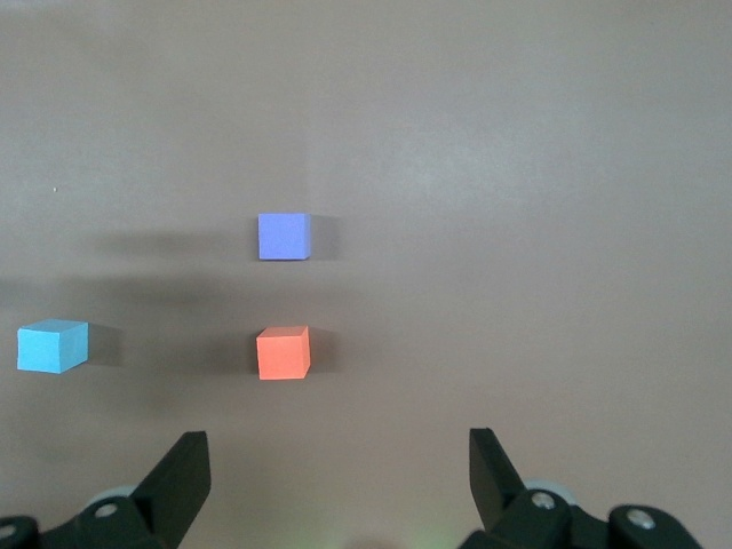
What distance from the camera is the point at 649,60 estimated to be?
1.955 feet

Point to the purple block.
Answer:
(285, 237)

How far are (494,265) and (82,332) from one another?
618 mm

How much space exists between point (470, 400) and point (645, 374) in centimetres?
26.3

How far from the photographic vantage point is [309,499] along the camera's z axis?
27.42 inches

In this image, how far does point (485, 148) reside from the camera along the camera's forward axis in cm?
61.8

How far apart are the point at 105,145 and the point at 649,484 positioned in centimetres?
95.9

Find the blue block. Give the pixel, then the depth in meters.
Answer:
(53, 344), 0.610 meters

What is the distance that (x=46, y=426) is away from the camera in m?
0.69

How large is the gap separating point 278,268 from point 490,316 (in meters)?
0.32

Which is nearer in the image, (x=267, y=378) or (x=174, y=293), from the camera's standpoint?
(x=267, y=378)

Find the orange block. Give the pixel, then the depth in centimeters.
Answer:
(283, 351), 60.5 centimeters

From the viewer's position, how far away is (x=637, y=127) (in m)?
0.61

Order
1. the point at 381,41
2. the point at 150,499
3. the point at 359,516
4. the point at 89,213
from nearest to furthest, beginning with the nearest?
the point at 150,499, the point at 381,41, the point at 89,213, the point at 359,516

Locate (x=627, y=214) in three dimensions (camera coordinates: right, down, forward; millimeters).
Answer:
(367, -88, 625)

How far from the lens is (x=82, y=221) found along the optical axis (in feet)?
2.12

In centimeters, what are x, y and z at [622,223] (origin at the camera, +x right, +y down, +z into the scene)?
(36.2, -7.5, 62.7)

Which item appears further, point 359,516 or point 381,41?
point 359,516

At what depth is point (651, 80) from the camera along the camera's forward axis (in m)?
0.60

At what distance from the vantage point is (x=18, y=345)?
0.61 m
